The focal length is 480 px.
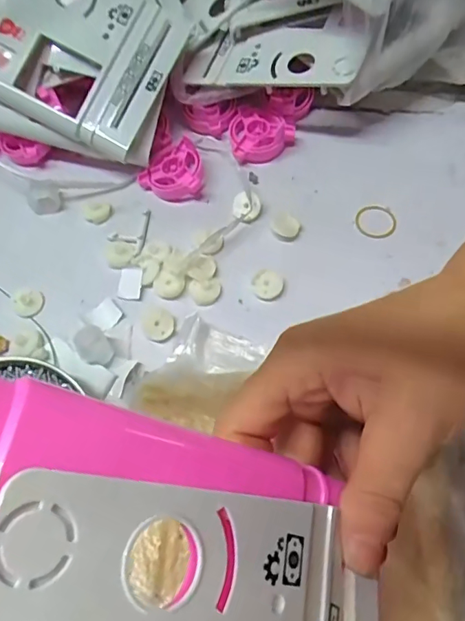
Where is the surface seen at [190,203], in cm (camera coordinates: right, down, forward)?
(-3.5, -8.9, 39.5)

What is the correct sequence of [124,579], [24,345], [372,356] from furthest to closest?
[24,345] > [372,356] > [124,579]

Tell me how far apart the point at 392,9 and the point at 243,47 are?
0.384 ft

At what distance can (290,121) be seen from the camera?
42.0cm

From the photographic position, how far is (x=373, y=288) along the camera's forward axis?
0.353 metres

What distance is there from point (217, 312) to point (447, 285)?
0.186 metres

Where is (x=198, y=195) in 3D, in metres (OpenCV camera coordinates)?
(-0.028, -0.096, 0.396)

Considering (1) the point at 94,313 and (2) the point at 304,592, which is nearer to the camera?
(2) the point at 304,592

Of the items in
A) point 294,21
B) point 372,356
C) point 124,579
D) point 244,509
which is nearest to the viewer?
point 124,579

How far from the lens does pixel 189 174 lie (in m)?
0.387

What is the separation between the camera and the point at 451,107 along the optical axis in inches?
16.37

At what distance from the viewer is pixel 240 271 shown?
0.359 metres

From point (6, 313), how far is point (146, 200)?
14.2 cm

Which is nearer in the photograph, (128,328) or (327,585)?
(327,585)

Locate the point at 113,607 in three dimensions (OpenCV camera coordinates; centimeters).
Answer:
(-2.9, 7.2, 11.5)

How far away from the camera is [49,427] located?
0.127 metres

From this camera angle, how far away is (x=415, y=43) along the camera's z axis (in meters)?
0.371

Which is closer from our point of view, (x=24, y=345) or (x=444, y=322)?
(x=444, y=322)

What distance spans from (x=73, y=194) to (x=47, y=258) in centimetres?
6.2

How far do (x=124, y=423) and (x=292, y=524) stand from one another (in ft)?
0.213

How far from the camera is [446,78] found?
403 mm

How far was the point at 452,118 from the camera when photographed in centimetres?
41.2

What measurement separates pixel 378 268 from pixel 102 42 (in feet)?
0.894
